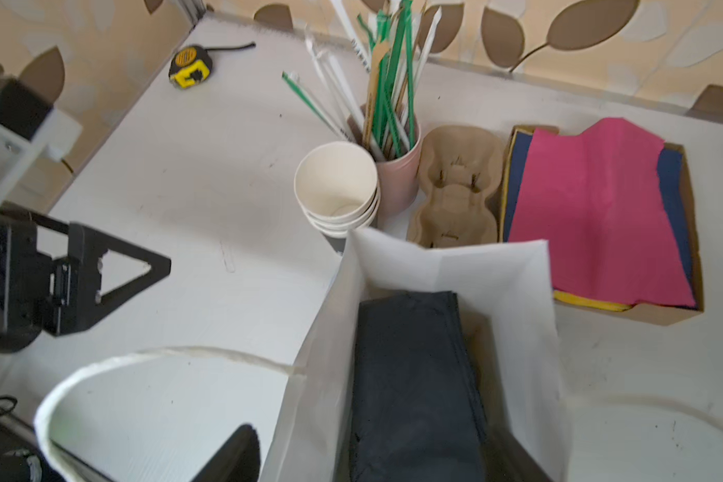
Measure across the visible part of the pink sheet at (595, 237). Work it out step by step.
Physical size ≈ 20.6 cm
Opposite edges: (579, 135), (606, 300)
Size in the image = √((606 − 579)² + (300 − 135)²) = 167 px
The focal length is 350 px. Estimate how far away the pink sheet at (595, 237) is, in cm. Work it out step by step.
Depth = focal length × physical size / size in the image = 350 × 20.6 / 167 = 43.2 cm
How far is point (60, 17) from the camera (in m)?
0.548
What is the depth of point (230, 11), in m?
0.735
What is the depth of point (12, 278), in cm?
21.6
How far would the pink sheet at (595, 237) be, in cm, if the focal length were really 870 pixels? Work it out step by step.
Depth = focal length × physical size / size in the image = 870 × 20.6 / 167 = 107.3 cm
